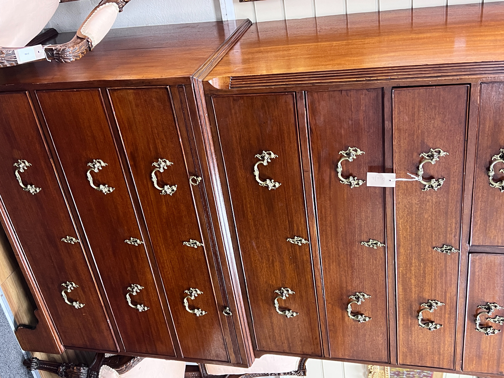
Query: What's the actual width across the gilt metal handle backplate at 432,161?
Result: around 0.12 m
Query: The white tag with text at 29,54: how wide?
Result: around 0.04 m
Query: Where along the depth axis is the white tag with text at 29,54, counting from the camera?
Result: around 2.02 m
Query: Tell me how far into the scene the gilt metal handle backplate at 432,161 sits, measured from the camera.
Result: around 2.00 m
